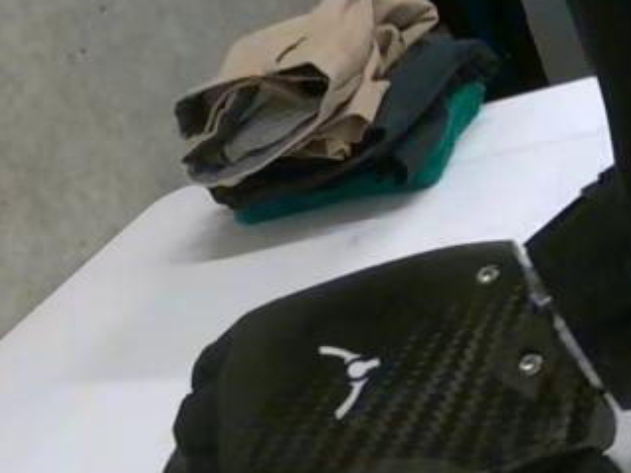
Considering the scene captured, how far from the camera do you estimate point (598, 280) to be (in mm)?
206

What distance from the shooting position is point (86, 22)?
93.0cm

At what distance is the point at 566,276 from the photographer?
8.33 inches

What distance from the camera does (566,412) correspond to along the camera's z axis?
0.197m

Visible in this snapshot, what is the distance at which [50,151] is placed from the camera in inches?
33.85

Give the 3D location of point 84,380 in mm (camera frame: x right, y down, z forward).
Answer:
(-178, 111, 594)

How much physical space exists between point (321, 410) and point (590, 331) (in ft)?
0.235

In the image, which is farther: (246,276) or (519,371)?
(246,276)

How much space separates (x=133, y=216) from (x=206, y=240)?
231 mm

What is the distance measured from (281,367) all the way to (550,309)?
0.073 meters

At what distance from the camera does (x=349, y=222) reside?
64.4 cm

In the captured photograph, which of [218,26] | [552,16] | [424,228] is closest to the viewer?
[424,228]

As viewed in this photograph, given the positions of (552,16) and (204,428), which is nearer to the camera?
(204,428)

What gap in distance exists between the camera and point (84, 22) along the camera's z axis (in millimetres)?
927

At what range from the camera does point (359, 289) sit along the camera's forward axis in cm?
22.3

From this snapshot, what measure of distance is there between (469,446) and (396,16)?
21.24 inches

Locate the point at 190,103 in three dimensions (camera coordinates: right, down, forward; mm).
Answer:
(-104, -111, 638)

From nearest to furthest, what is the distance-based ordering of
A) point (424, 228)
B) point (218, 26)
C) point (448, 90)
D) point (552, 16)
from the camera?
point (424, 228), point (448, 90), point (218, 26), point (552, 16)

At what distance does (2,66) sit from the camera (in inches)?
32.24

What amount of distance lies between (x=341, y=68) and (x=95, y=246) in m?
0.436

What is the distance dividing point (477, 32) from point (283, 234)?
1.436 m

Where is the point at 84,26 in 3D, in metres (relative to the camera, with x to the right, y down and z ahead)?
(-0.287, -0.260, 0.926)

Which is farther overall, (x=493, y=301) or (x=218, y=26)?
(x=218, y=26)
